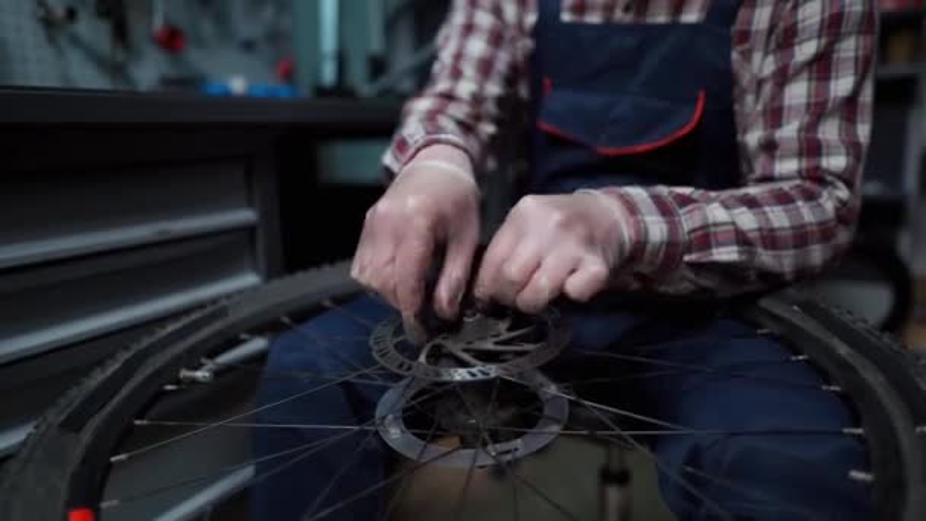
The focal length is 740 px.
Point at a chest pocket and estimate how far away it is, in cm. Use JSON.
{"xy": [619, 119], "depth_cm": 81.8}
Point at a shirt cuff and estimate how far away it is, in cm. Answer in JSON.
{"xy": [652, 233], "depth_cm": 61.0}
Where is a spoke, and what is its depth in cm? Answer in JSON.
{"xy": [689, 433], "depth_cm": 55.1}
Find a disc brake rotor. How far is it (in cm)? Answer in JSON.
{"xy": [474, 348], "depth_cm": 59.9}
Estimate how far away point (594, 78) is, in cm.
84.6
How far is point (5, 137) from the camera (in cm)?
64.6
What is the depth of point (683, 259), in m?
0.638
